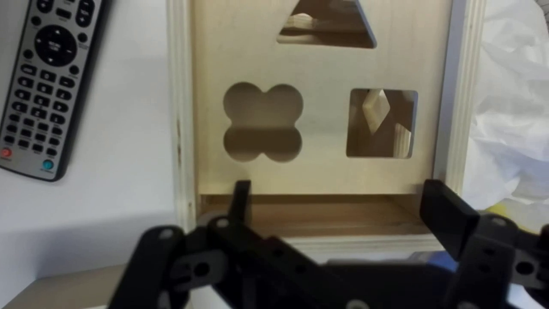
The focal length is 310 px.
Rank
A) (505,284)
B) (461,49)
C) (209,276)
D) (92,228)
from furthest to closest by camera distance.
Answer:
(92,228) > (461,49) > (209,276) > (505,284)

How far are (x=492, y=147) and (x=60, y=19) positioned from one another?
347 millimetres

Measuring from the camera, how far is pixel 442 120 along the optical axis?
0.155m

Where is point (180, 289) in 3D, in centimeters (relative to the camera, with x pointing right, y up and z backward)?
(-3.3, -4.7, -11.0)

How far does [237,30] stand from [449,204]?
120 millimetres

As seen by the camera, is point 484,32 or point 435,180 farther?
point 484,32

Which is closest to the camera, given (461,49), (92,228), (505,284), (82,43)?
(505,284)

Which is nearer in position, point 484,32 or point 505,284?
point 505,284

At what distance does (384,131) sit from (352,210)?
4.6 cm

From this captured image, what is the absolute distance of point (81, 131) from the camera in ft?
0.834

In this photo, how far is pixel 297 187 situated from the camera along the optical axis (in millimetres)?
157

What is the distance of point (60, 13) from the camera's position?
0.227 metres

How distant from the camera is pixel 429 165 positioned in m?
0.162

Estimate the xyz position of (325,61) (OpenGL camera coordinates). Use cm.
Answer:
(2.3, 4.4, -14.6)

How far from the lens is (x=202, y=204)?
0.156 m

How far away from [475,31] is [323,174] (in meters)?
0.097

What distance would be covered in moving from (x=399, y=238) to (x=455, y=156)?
0.049 metres

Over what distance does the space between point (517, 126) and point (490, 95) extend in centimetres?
3.2

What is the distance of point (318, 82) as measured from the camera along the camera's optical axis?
148 mm

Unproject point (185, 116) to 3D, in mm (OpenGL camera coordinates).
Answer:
(-40, 17, -137)

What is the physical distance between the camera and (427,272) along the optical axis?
94mm

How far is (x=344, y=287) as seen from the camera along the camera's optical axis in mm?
76

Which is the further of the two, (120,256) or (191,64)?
(120,256)
